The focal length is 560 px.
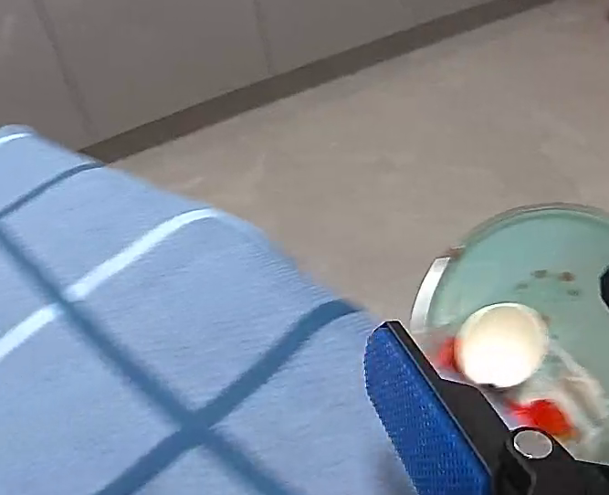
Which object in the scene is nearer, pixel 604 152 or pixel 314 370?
pixel 314 370

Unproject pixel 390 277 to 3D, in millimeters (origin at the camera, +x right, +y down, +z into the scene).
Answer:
(139, 48, 900)

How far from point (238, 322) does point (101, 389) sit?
6.6cm

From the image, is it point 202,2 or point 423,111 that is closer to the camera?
point 202,2

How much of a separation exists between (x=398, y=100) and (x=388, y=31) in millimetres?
197

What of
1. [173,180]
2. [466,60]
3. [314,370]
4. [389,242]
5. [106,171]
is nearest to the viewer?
[314,370]

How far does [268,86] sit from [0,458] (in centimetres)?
114.1

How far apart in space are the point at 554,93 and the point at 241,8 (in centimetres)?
72.9

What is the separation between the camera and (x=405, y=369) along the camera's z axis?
10.2cm

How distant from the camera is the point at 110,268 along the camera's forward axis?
27.8 centimetres

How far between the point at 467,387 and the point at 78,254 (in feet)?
0.809

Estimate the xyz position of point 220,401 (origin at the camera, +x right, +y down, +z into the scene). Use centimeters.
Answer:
(-3.1, 6.2, 21.8)

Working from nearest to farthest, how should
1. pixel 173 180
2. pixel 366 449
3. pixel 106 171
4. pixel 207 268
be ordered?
pixel 366 449 → pixel 207 268 → pixel 106 171 → pixel 173 180

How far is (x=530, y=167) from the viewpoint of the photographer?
102.1 cm

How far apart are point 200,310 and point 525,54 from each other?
1.314 metres

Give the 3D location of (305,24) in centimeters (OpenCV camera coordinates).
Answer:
(1.7, -48.9, 118.7)

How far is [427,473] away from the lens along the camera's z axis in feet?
0.300

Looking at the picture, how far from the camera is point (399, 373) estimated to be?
0.105 metres

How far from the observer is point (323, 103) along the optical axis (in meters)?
1.262

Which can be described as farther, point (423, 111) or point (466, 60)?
point (466, 60)

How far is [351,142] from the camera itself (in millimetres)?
1150

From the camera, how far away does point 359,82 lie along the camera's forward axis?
4.276 feet

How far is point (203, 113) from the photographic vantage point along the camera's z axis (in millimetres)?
1222
